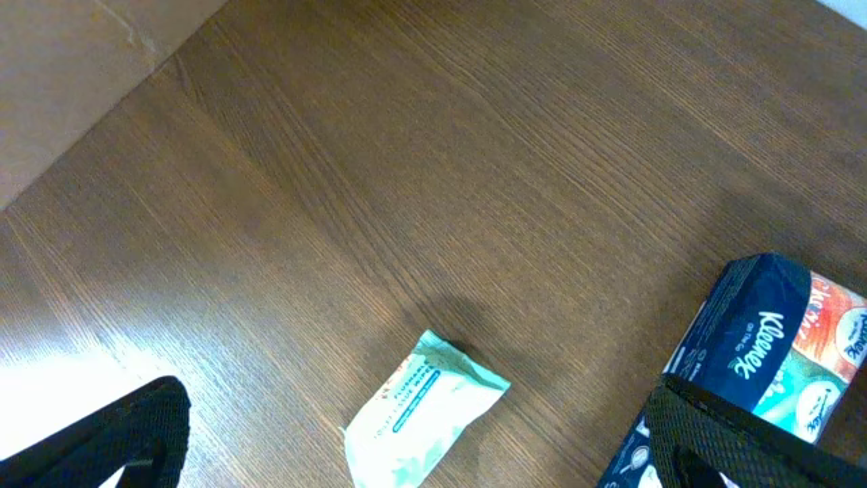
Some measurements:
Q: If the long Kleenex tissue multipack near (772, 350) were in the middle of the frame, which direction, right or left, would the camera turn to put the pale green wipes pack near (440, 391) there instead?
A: left
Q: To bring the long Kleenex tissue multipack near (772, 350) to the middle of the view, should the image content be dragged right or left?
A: left
